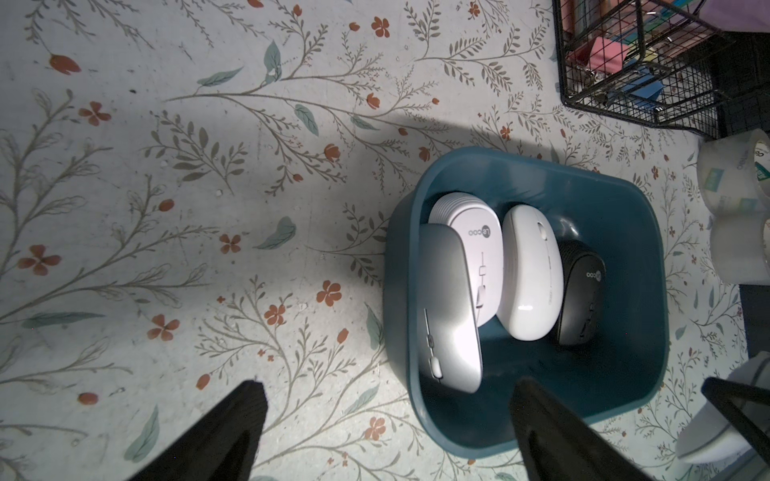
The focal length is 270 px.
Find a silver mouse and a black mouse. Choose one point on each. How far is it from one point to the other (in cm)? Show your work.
Silver mouse: at (447, 333), depth ≈ 16.9 cm
Black mouse: at (578, 319), depth ≈ 23.8 cm
Difference across the image ≈ 13.3 cm
Depth difference = 23.8 − 16.9 = 6.9 cm
Straight-line distance = √(difference across the image² + depth difference²) = √(13.3² + 6.9²) = 15.0 cm
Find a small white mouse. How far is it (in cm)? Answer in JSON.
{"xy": [533, 277], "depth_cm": 21.4}
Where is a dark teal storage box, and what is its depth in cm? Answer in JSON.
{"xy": [605, 378], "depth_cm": 22.3}
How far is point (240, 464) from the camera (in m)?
0.082
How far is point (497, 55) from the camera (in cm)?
26.4
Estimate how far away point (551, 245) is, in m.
0.229
